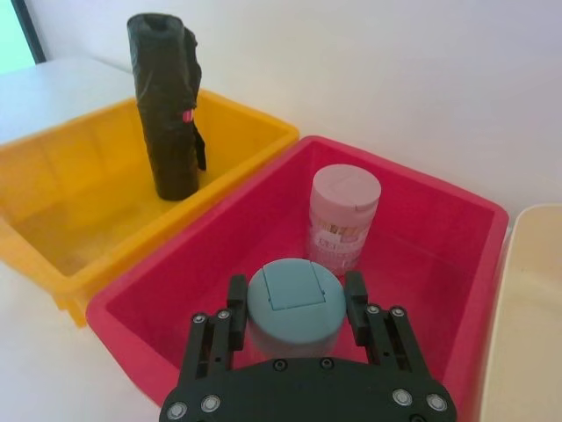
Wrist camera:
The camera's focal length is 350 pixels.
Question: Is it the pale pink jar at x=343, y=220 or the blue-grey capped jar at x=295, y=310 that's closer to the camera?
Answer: The blue-grey capped jar

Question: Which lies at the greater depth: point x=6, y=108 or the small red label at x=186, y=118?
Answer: Point x=6, y=108

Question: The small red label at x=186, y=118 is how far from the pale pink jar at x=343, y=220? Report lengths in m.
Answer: 0.160 meters

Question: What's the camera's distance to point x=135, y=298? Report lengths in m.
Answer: 0.198 meters

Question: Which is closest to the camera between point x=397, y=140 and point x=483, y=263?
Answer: Point x=483, y=263

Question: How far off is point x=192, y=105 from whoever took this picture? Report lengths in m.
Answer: 0.291 meters

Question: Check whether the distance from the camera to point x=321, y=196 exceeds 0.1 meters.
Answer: Yes

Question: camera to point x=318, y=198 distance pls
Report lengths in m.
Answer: 0.244 meters

